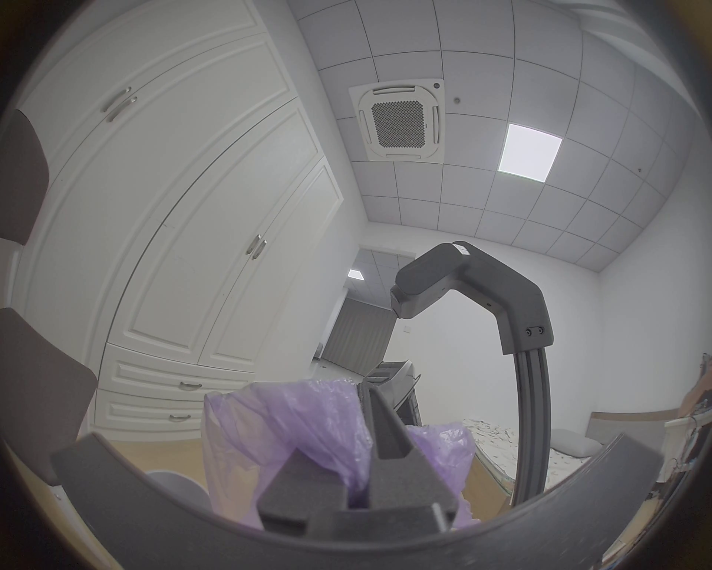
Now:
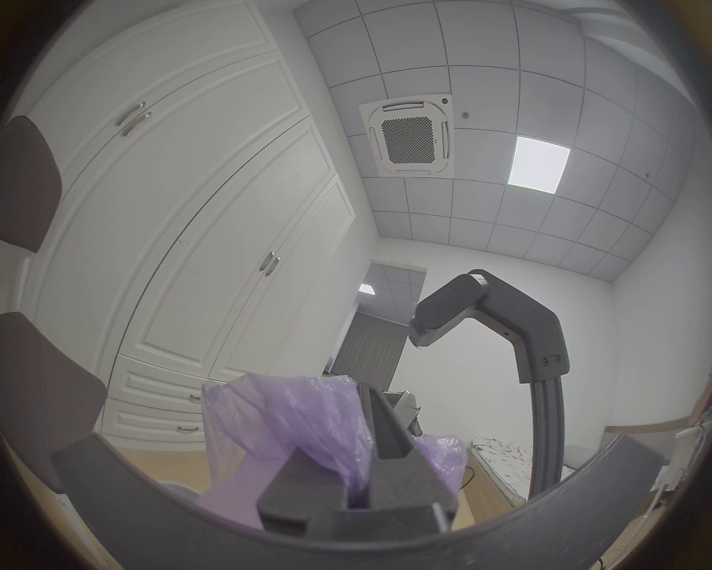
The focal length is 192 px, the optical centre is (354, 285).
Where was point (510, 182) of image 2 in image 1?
[500, 168]
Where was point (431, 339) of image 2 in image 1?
[413, 309]
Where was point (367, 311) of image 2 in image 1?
[356, 296]
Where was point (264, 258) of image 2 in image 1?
[250, 241]
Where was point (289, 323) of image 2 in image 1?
[277, 307]
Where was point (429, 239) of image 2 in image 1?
[418, 225]
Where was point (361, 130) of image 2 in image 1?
[351, 113]
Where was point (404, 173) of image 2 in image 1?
[393, 157]
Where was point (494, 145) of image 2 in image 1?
[485, 132]
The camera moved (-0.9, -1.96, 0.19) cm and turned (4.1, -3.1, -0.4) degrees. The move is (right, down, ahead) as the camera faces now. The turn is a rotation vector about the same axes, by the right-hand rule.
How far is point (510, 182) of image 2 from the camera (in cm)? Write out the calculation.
Match in image 1: (500, 168)
Lens distortion: too large to triangulate
Depth by eye ~ 150.0 cm
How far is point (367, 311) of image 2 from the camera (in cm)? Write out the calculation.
Match in image 1: (356, 296)
Lens distortion: small
Corrected for the turn = (356, 296) rotated by (-4.1, 3.1, 0.4) degrees = (366, 310)
Shift in x = 366 - 367 = -1 px, too small to triangulate
Depth by eye ~ 631.8 cm
